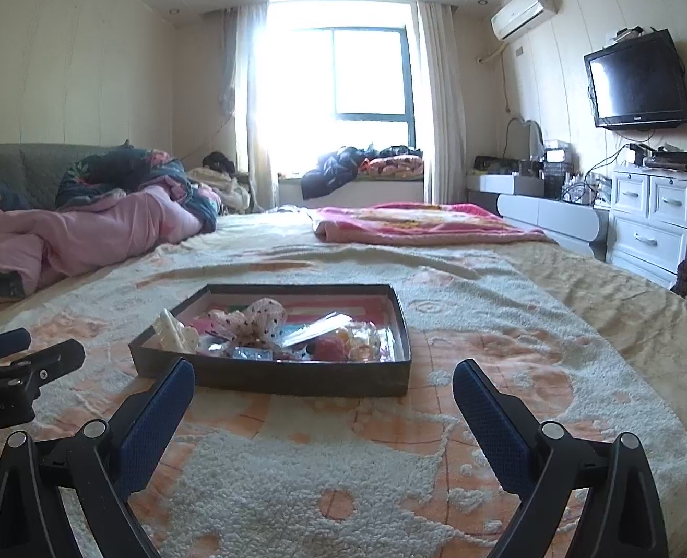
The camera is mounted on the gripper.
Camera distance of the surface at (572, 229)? 1.443 metres
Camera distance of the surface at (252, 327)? 0.351 metres
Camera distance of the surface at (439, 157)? 2.722 metres
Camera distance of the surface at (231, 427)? 0.233 metres
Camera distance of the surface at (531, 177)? 2.039 metres
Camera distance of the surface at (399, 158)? 2.911 metres
